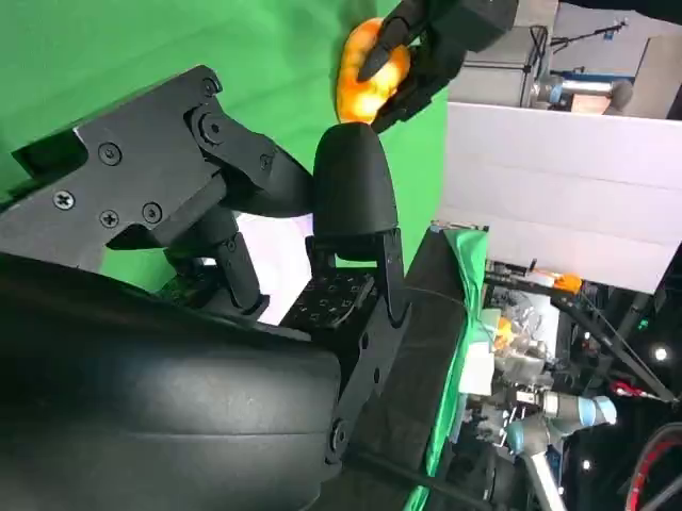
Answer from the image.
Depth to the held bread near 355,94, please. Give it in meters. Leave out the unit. 0.37
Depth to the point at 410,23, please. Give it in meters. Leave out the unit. 0.34
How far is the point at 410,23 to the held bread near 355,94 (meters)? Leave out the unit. 0.07
